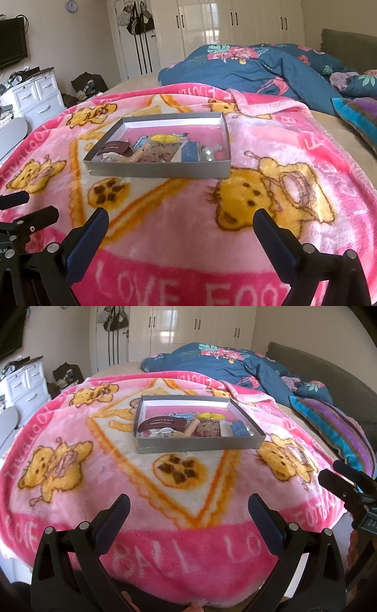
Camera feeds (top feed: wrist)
how far between the dark red hair clip @ (116, 147) and the blue card @ (189, 153)
(Unit: millimeters) Just the number.
163
Checking: how far is the shallow grey box @ (159, 169) from my camera right now (millimeters)? Just the number.
324
Compute the depth of point (261, 270) in camera coordinates. (Unit: millimeters) Just the number.
165
I'd like the distance from the camera to the blue card @ (189, 153). (Unit: millimeters) Just the number.
314
Find the depth of point (259, 297). (Unit: millimeters) Just the number.
139
Is the blue floral duvet @ (255, 65) in front of the dark red hair clip @ (116, 147), as seen from the camera?
Nope
